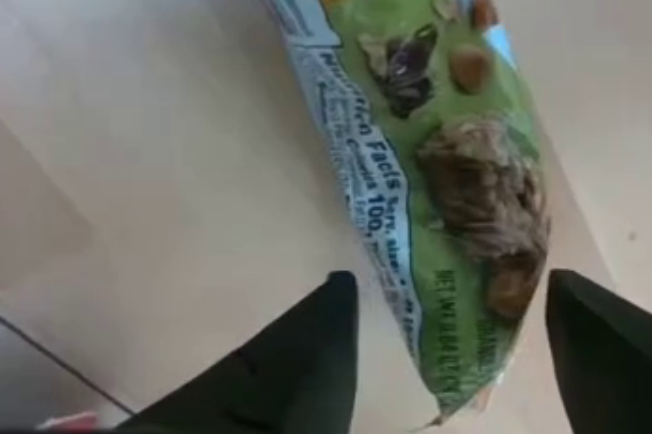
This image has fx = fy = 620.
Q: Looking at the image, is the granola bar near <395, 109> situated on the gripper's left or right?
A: left
